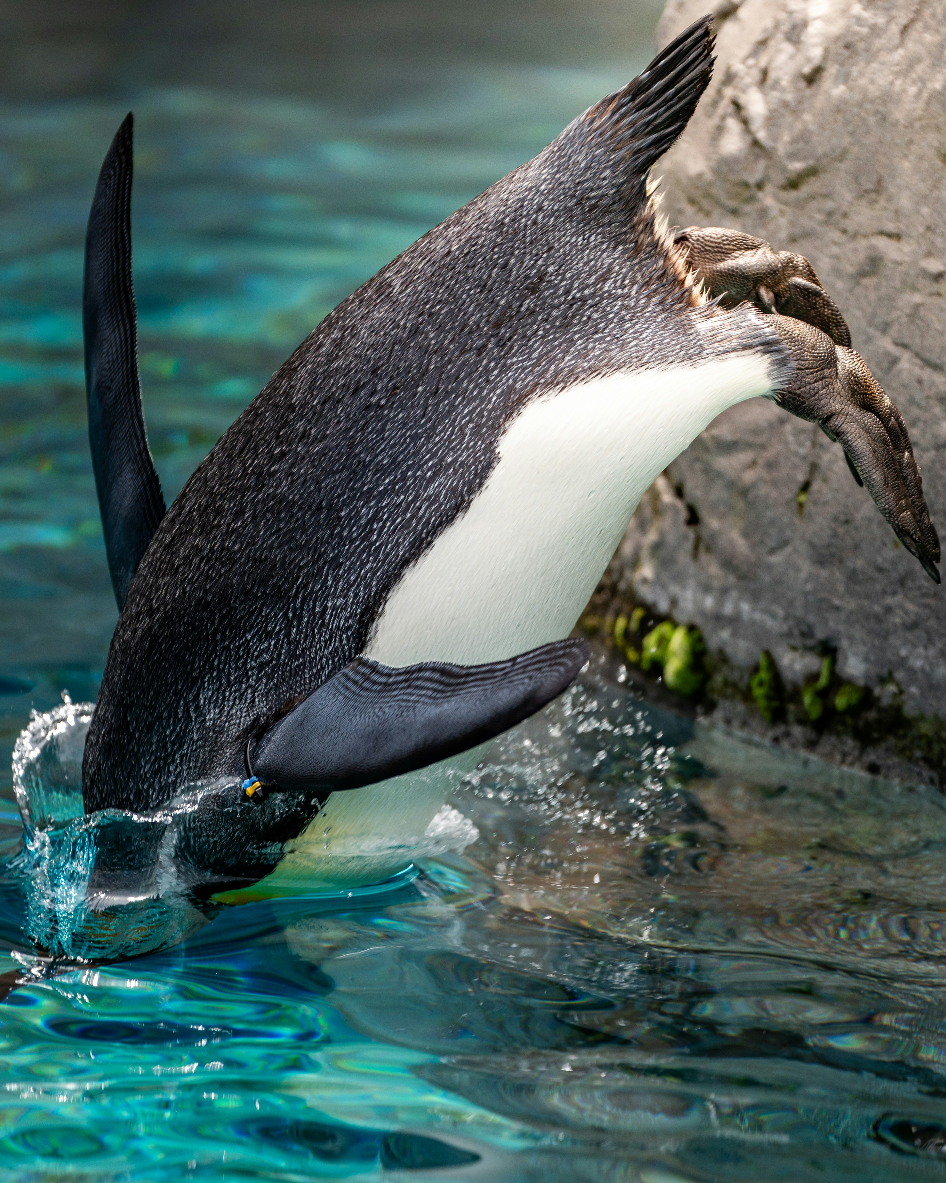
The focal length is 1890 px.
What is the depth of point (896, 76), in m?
1.277
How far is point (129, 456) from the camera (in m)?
1.221
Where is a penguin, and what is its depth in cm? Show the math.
Position in the image: (430, 496)
Edge pixels: (88, 809), (744, 235)
Apparent size = √((744 - 88)² + (809 - 235)²) = 872 px
True size ≈ 51.0 cm
Depth = focal length × true size / apparent size = 1890 × 51.0 / 872 = 110.5 cm
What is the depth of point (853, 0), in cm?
130.9
